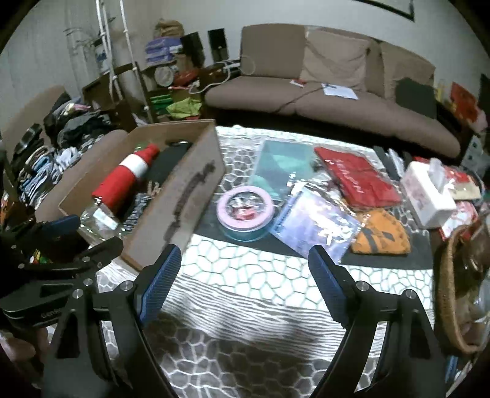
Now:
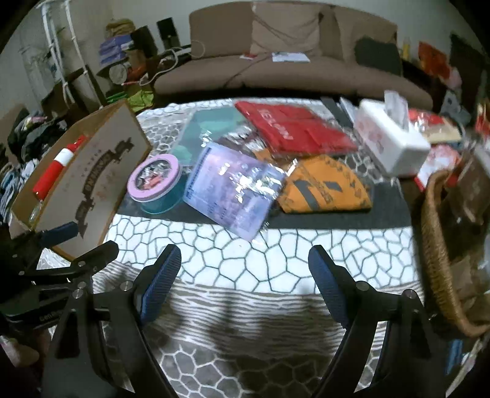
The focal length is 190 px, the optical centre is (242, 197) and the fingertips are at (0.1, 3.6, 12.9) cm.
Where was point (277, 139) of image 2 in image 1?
[352, 191]
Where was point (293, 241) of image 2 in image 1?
[357, 275]
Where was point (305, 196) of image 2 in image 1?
[369, 242]
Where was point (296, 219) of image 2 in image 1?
[360, 258]
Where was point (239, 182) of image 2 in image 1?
[326, 227]
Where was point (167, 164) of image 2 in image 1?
[259, 198]
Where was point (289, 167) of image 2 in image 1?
[362, 218]
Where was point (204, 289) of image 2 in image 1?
[292, 310]
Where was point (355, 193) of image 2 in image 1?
[402, 242]
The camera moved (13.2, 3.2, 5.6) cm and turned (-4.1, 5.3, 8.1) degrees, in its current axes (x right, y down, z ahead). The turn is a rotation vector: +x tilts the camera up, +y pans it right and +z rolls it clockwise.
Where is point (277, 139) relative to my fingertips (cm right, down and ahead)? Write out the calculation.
Match in image 1: (352, 191)
Lens distortion: too large to triangulate
Depth ≈ 28.7 cm
Right of the camera ≈ 5.5 cm
Down from the camera ≈ -9.3 cm
Offset = (right, down, depth) − fingertips = (5.5, -9.3, 28.7) − (0.1, 3.6, 12.9) = (5.4, -12.9, 15.8) cm
If I closed now, would that point be between the fingertips? no
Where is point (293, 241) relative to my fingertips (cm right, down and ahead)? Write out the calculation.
Match in image 1: (357, 275)
Lens distortion: too large to triangulate
Depth ≈ 25.3 cm
Right of the camera ≈ 7.1 cm
Down from the camera ≈ 6.1 cm
Offset = (right, down, depth) − fingertips = (7.1, 6.1, 25.3) − (0.1, 3.6, 12.9) = (7.0, 2.5, 12.4) cm
If I closed now, would that point be between the fingertips? no
